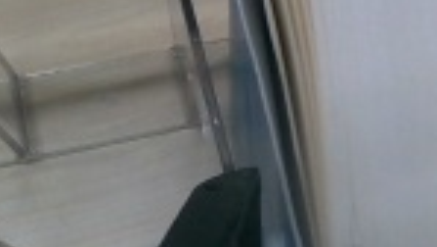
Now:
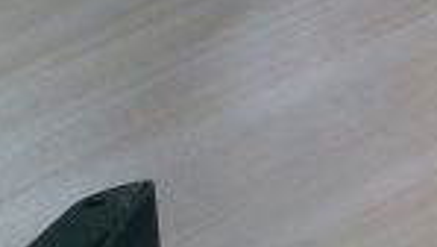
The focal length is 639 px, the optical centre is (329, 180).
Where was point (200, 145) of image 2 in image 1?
out of view
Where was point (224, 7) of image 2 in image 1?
out of view
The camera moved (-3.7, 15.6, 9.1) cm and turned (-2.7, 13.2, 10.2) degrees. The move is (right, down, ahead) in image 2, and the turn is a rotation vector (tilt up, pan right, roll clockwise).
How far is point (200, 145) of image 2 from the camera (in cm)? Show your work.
Same point in image 1: out of view, so can't triangulate
Estimated depth ≈ 16.6 cm
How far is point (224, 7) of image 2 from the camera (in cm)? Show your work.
Same point in image 1: out of view, so can't triangulate
Estimated depth ≈ 17.9 cm
